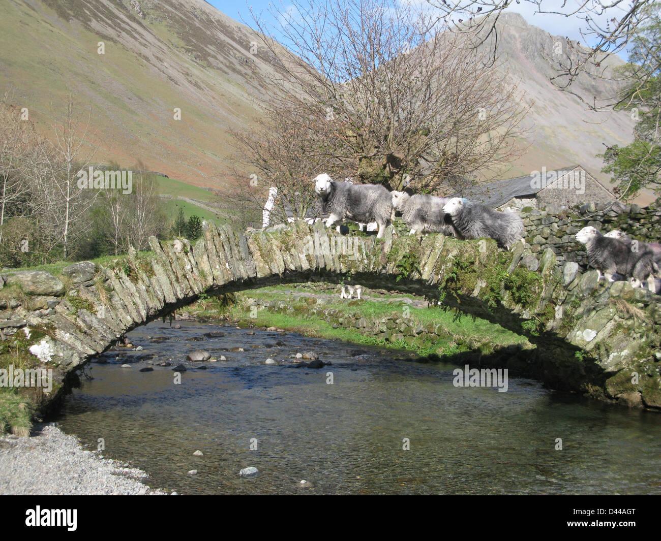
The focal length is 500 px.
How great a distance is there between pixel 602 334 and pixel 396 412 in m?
4.02

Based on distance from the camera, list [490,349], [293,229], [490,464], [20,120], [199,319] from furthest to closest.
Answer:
[20,120] → [199,319] → [490,349] → [293,229] → [490,464]

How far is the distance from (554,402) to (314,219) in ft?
22.4

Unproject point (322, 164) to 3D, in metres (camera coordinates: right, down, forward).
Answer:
(-0.28, -3.82, 18.08)

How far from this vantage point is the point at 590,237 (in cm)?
1042

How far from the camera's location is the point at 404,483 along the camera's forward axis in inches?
252

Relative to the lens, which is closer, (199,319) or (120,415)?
(120,415)

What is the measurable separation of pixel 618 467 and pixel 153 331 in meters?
14.6

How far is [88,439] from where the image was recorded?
705cm

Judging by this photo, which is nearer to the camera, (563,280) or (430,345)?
(563,280)

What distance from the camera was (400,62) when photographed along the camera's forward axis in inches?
635

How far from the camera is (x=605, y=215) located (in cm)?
1576

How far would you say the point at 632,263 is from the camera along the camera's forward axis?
34.2 ft

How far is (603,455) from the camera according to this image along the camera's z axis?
7480 mm

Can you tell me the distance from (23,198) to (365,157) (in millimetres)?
18934

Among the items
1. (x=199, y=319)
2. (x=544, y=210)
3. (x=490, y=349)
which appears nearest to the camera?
(x=490, y=349)

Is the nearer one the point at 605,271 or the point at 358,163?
the point at 605,271

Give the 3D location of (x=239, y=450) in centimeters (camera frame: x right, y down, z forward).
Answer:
(-130, 257, 720)

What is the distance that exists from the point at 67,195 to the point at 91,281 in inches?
634

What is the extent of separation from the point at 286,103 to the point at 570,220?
1077cm

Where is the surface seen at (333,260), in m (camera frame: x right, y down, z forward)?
(0.06, -0.18, 9.23)

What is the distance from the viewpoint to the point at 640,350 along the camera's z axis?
9422mm

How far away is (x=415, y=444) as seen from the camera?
777 cm
